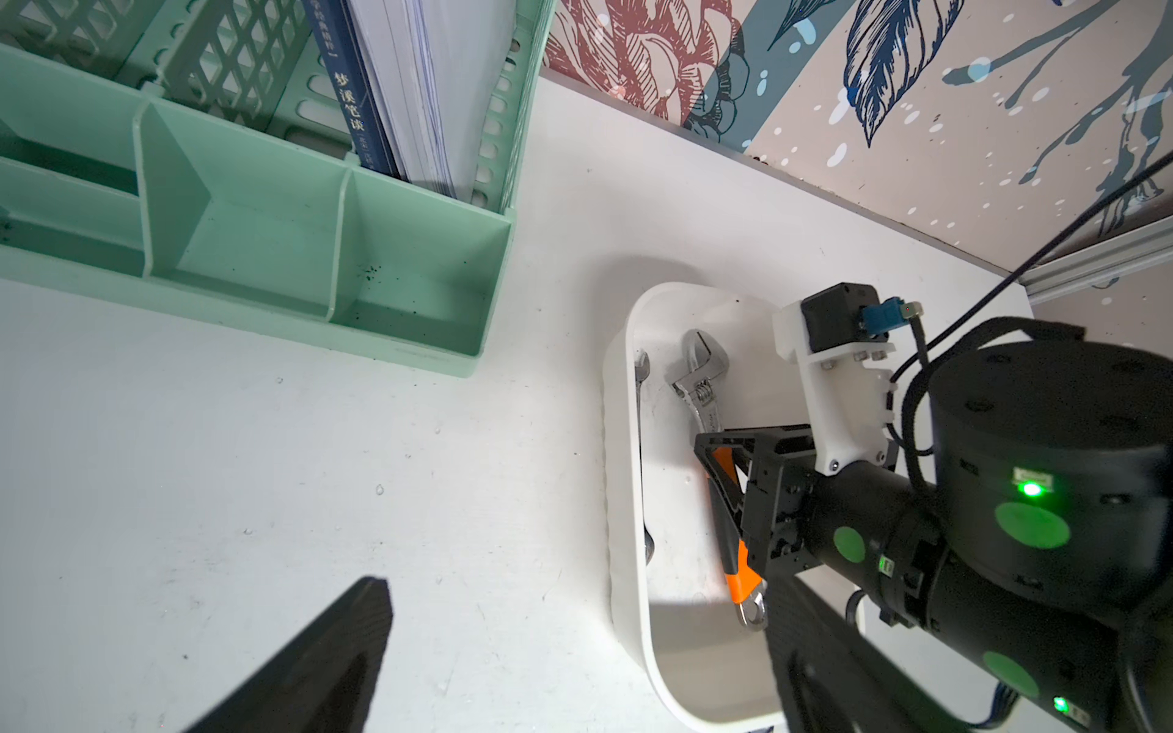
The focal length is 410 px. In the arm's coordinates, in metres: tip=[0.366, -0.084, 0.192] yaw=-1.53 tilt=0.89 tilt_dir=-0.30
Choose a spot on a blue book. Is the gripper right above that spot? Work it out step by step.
Blue book: at (332, 24)
Going straight down, the gripper lands at: (466, 547)
Gap right in the image ~ -0.085 m
Gap up in the image ~ 0.173 m
Image right, in the arm's axes = (cos(yaw), sin(yaw)) = (cos(-1.53), sin(-1.53)) = (0.041, -0.999)
Image up, in the arm's axes = (-sin(yaw), cos(yaw)) = (0.999, 0.041)
Move = gap right * image right + gap up * image up = -0.085 * (0.041, -0.999) + 0.173 * (0.999, 0.041) = (0.169, 0.092) m
Goal = tip + move = (0.366, -0.084) + (0.169, 0.092) = (0.535, 0.008) m
Length of the move = sqrt(0.169**2 + 0.092**2) = 0.192 m
Lined up (within 0.02 m)? 0.192 >= 0.02, so no
